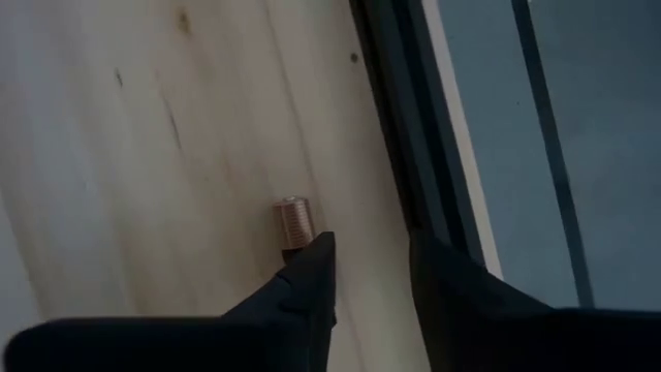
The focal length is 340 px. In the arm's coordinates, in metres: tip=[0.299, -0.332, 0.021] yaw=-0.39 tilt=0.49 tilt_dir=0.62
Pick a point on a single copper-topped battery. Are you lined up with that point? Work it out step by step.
Single copper-topped battery: at (294, 223)
Going straight down, the gripper lands at: (342, 237)
Error right in the picture ≈ -0.021 m
Error up in the picture ≈ 0.006 m
Picture right, in the arm's axes = (cos(yaw), sin(yaw)) = (cos(-0.39), sin(-0.39)) = (0.925, -0.380)
Picture up, in the arm's axes = (-sin(yaw), cos(yaw)) = (0.380, 0.925)
Move = error right × picture right + error up × picture up = -0.021 × (0.925, -0.380) + 0.006 × (0.380, 0.925) = (-0.017, 0.014) m
Goal = tip + move = (0.299, -0.332) + (-0.017, 0.014) = (0.282, -0.318) m
Length of the move = √((-0.017)² + 0.014²) = 0.022 m
Lined up (within 0.02 m)? 0.022 ≥ 0.02, so no
